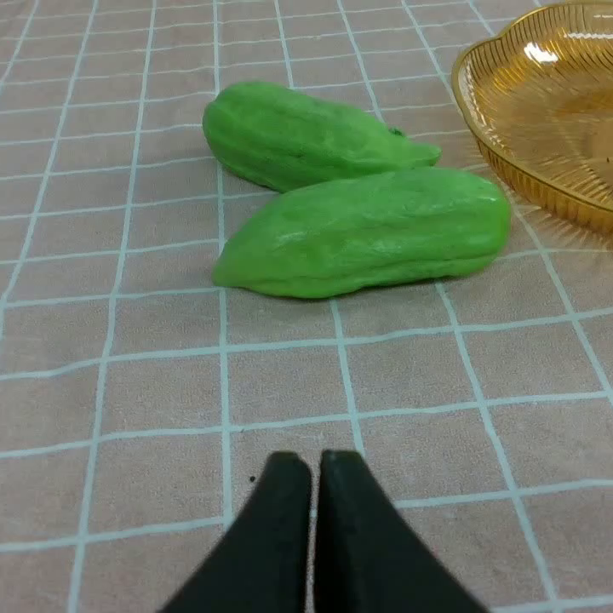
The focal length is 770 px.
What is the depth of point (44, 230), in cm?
38.4
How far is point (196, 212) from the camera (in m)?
0.392
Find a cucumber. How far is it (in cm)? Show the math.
Location: (400, 226)
Opposite edges: (218, 257), (509, 210)
Size in the image = √((509 - 218)² + (257 - 210)²) = 295 px
Real size ≈ 12.6 cm
Depth = focal length · real size / size in the image = 770 · 12.6 / 295 = 32.9 cm
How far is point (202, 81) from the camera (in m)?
0.505
